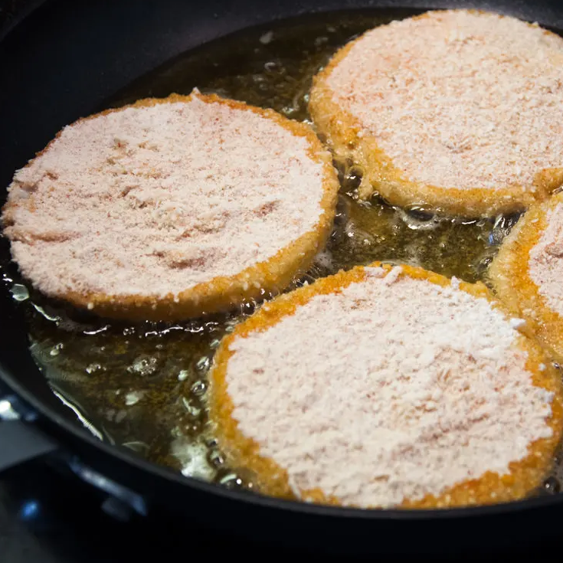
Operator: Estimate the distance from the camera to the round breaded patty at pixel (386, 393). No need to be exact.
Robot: 350 mm.
